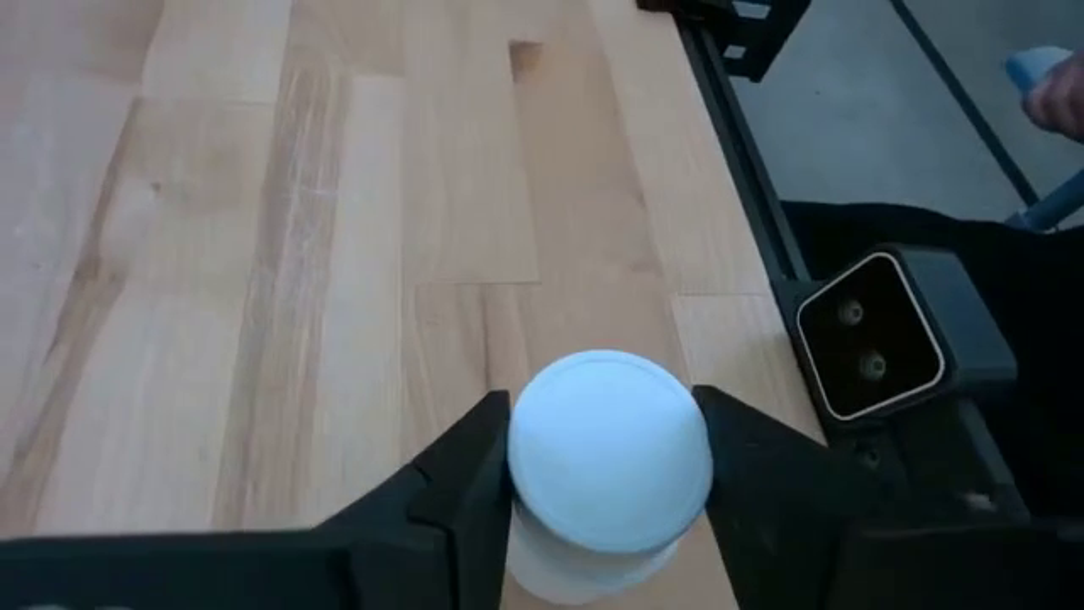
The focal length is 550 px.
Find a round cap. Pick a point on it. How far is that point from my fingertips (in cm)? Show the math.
Where the fingertips would meet: at (597, 407), depth ≈ 11.0 cm
Round cap: at (607, 431), depth ≈ 8.5 cm
Ahead = object depth - fingertip depth = 8.5 - 11.0 = -2.5 cm
Right of the fingertips ≈ -0.1 cm
Down from the fingertips ≈ 0.0 cm
Distance = sqrt(ahead^2 + right^2 + down^2) = sqrt((-2.5)^2 + (-0.1)^2 + 0.0^2) = 2.5 cm
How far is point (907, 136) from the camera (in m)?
1.43
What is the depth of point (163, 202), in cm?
17.2
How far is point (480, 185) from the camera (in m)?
0.20
